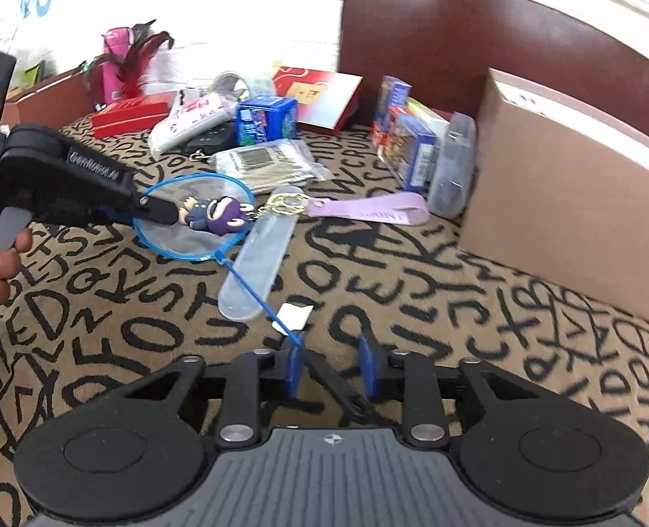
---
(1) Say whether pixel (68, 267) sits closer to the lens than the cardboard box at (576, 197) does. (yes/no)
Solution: no
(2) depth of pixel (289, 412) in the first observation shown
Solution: 13.6 centimetres from the camera.
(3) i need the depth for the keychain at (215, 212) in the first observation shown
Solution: Estimated at 21.1 centimetres.
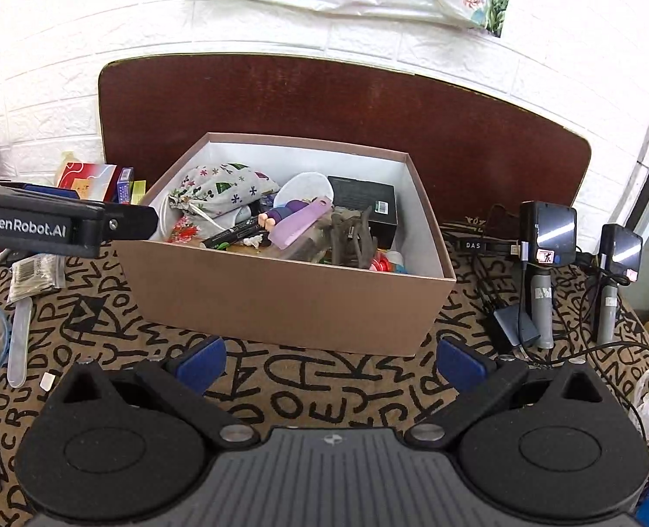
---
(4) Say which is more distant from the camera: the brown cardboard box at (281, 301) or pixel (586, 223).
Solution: Probably pixel (586, 223).
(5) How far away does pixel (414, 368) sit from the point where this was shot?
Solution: Depth: 31.1 centimetres.
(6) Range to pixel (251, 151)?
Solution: Estimated at 44.3 centimetres.
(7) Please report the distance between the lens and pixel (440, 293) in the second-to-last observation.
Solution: The depth is 19.4 centimetres.
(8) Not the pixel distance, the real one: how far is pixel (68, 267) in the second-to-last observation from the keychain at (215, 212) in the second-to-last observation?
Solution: About 13.0 centimetres.
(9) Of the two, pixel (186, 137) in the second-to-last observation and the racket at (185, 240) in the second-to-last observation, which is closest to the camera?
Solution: That would be the racket at (185, 240) in the second-to-last observation.
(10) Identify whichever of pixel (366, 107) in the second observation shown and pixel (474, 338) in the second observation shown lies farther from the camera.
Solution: Pixel (366, 107) in the second observation shown is the more distant one.
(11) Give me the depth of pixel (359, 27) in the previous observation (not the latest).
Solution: Estimated at 37.0 centimetres.
